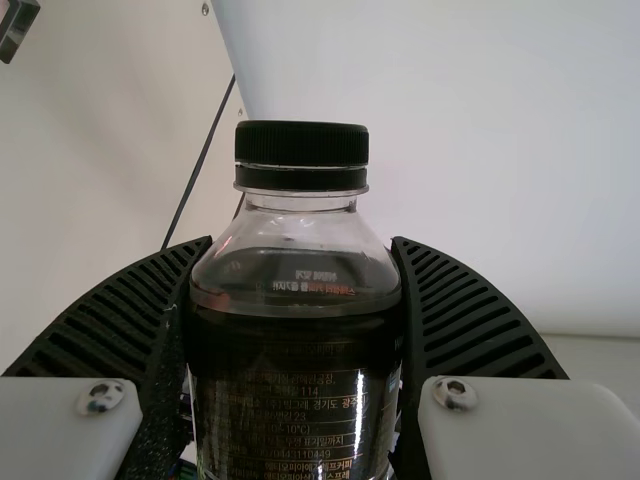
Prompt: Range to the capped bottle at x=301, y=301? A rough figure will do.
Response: The camera is 9 centimetres from the capped bottle at x=301, y=301.

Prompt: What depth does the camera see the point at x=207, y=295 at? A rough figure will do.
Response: Estimated at 9 centimetres.

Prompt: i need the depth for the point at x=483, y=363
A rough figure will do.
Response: About 8 centimetres from the camera.

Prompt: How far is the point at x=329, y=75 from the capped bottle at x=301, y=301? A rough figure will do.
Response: It's about 61 centimetres.

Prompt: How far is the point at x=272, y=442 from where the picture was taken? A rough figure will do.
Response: I'd estimate 9 centimetres.

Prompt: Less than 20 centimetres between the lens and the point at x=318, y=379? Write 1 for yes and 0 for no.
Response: 1

